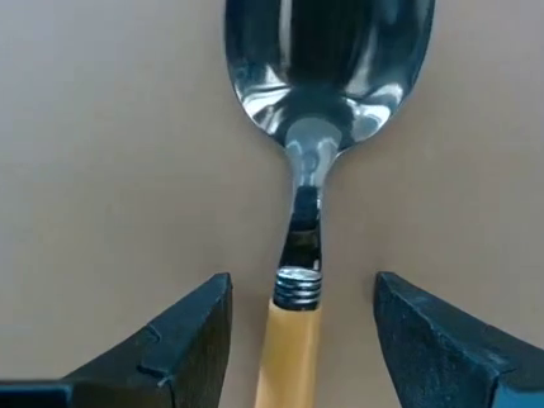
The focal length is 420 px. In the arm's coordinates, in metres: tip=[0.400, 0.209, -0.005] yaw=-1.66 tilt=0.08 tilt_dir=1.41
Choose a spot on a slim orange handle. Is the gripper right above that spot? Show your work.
Slim orange handle: at (294, 342)
Where the gripper would land: (313, 299)
Gap right in the picture ≈ -0.004 m
Gap up in the picture ≈ -0.008 m
Picture right, in the arm's axes = (cos(yaw), sin(yaw)) = (cos(-1.66), sin(-1.66)) = (-0.089, -0.996)
Picture up, in the arm's axes = (-sin(yaw), cos(yaw)) = (0.996, -0.089)
Move = gap right × picture right + gap up × picture up = -0.004 × (-0.089, -0.996) + (-0.008) × (0.996, -0.089) = (-0.008, 0.005) m
New position = tip + move = (0.400, 0.209) + (-0.008, 0.005) = (0.392, 0.214) m
Length of the move = √((-0.008)² + 0.005²) = 0.009 m
Lined up (within 0.02 m)? 0.009 < 0.02, so yes
